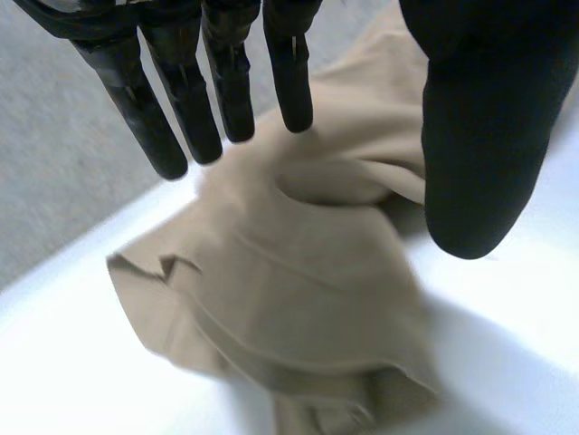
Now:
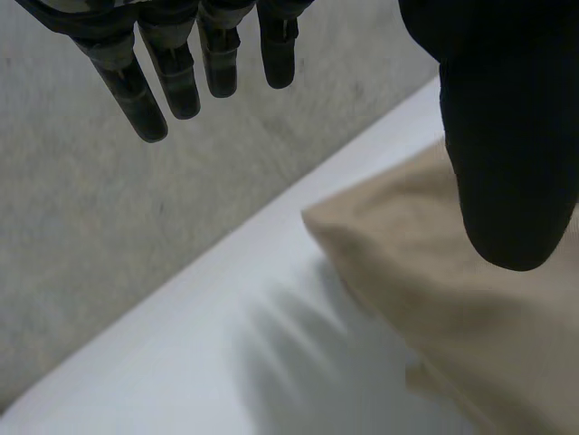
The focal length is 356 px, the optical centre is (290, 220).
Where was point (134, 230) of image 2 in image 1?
[52, 182]
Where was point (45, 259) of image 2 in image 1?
out of view
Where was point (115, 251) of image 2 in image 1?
[32, 201]
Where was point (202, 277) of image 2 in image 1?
[119, 228]
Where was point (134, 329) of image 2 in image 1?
[51, 274]
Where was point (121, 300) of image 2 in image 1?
[40, 248]
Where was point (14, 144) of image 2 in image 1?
out of view
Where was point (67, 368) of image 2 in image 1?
out of view
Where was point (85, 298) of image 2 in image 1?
[2, 245]
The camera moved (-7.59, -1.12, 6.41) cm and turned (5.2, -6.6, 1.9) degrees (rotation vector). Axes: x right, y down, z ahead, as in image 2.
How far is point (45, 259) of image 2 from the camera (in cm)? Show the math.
Same point in image 1: out of view, so can't triangulate
Depth: about 51.2 cm
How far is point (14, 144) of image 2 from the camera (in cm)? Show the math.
Same point in image 1: out of view, so can't triangulate
Depth: about 48.3 cm
